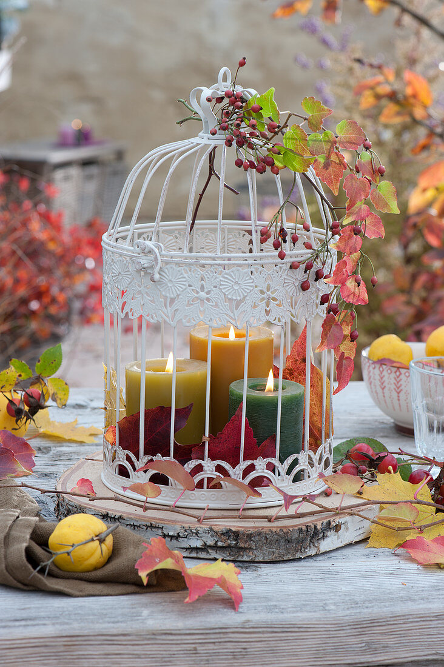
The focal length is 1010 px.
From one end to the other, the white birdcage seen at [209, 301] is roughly 363 millimetres.
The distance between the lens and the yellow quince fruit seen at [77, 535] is 799 millimetres.
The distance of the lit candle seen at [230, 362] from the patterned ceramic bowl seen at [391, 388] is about 238 millimetres.
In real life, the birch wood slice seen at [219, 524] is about 262 millimetres long.
